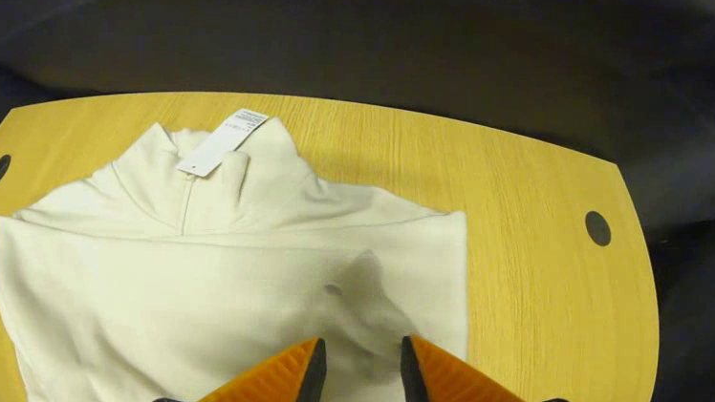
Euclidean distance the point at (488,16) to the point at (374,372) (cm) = 32
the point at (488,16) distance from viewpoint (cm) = 19
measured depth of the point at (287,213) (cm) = 25
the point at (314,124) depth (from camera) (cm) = 32
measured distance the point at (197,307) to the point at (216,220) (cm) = 9
